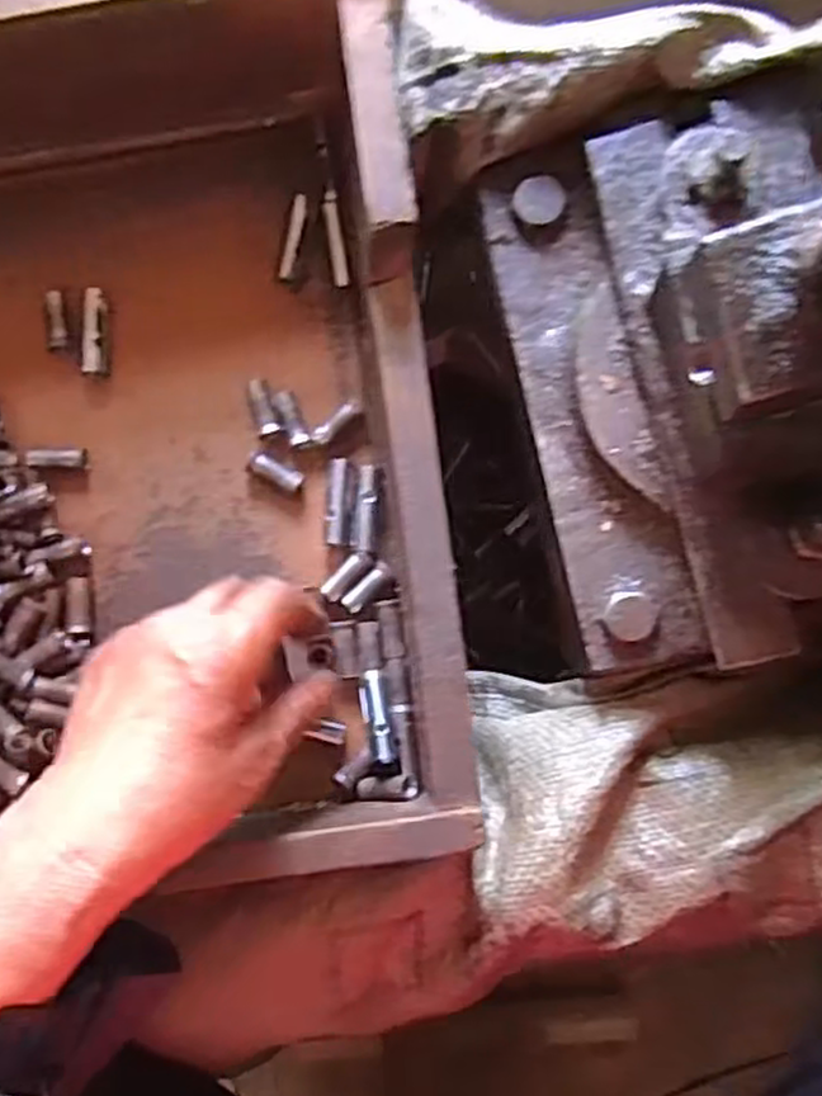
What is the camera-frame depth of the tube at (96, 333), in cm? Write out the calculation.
Edge pixels: (94, 286), (94, 379)
Real size across the view ~ 4.1 cm
Size in pixels = 379 - 286 = 93 px
Focal length ~ 910 px
Depth = focal length * real size / size in pixels = 910 * 4.1 / 93 = 40.1 cm
